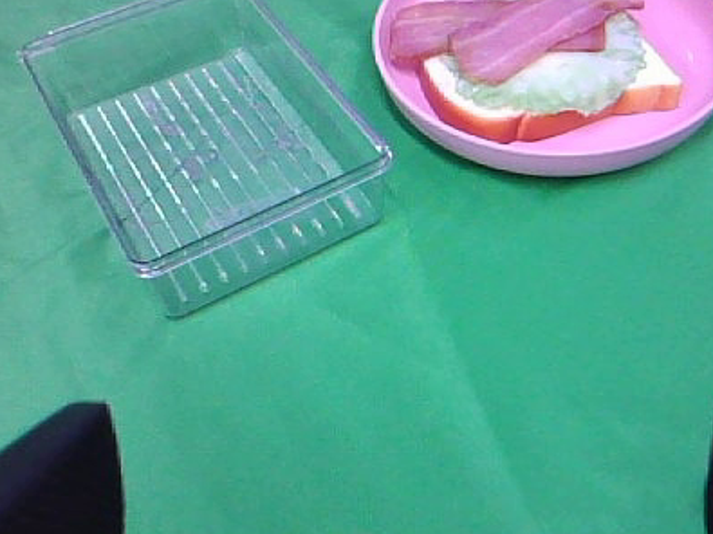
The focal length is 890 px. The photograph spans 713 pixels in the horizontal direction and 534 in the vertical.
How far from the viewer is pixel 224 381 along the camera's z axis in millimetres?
417

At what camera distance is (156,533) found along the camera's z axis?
0.376 meters

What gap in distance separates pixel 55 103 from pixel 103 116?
0.049m

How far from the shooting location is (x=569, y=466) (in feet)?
1.242

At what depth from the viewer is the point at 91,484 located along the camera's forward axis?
11.2cm

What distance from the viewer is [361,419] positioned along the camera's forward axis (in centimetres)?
39.9

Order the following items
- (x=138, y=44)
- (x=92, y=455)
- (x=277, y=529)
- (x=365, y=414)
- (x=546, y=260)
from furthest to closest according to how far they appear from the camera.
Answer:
1. (x=138, y=44)
2. (x=546, y=260)
3. (x=365, y=414)
4. (x=277, y=529)
5. (x=92, y=455)

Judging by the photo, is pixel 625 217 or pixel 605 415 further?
pixel 625 217

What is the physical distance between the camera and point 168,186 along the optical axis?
0.495m

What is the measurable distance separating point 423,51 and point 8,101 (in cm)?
25.2

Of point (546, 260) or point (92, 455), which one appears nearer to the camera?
point (92, 455)

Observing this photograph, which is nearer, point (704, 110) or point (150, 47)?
point (704, 110)

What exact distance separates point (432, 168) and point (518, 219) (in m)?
0.059

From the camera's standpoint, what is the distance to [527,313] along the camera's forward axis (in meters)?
0.427

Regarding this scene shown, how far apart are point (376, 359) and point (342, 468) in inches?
2.17

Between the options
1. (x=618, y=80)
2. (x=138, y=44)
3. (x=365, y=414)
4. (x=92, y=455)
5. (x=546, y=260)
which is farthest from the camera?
(x=138, y=44)

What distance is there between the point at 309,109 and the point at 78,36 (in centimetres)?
13.7

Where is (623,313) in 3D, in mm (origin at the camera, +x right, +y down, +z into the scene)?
(128, 22, 423)

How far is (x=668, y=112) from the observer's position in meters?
0.494

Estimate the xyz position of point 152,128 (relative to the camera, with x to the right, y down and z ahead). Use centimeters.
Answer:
(-11.8, -8.1, 52.5)

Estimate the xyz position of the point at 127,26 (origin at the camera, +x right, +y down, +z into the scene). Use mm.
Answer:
(-133, -140, 524)

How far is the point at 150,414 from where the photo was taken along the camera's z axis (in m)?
0.410

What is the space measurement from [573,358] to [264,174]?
7.76 inches
